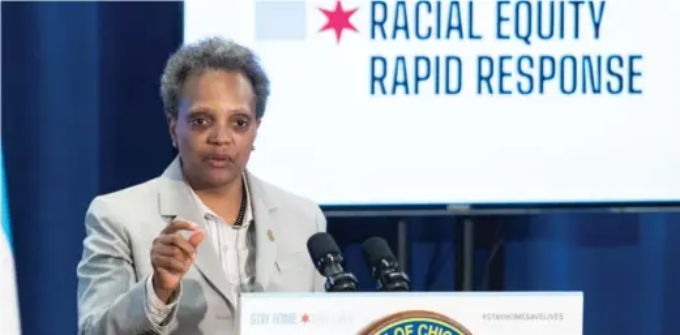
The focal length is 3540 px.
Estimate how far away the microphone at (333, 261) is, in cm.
520.1
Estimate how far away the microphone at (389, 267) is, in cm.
520.5
